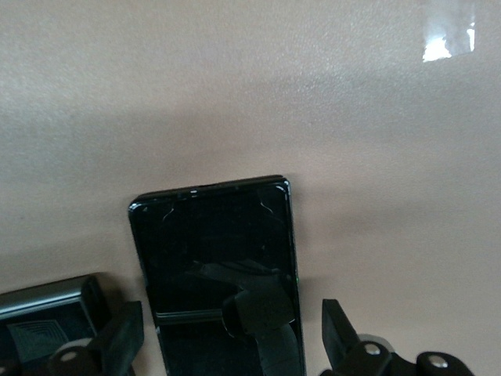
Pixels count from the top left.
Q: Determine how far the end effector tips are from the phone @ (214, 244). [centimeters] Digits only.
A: 4.8
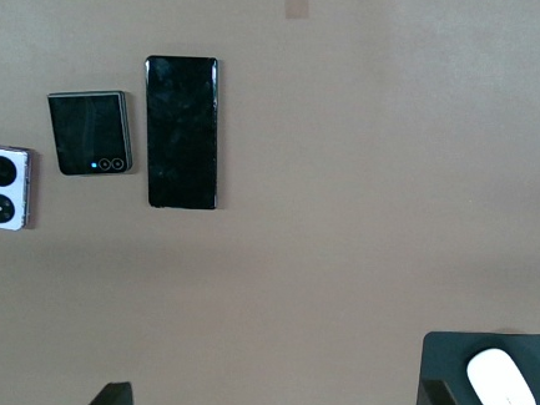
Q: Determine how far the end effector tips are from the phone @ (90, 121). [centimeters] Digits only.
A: 41.7
